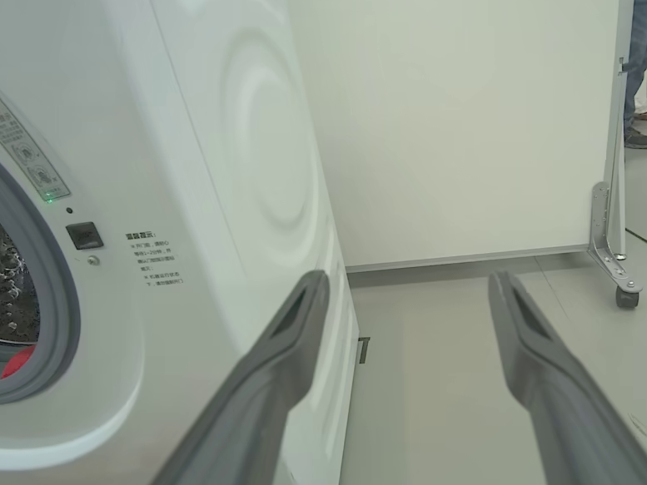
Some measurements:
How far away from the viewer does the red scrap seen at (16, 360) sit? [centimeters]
roughly 46.3 cm
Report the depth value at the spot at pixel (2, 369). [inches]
roughly 18.6 in
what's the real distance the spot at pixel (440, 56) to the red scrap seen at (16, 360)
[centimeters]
roughly 80.3 cm
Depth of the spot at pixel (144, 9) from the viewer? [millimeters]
roughly 302 mm
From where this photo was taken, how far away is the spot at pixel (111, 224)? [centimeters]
roughly 33.0 cm
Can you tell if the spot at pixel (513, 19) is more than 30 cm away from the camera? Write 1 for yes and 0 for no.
1
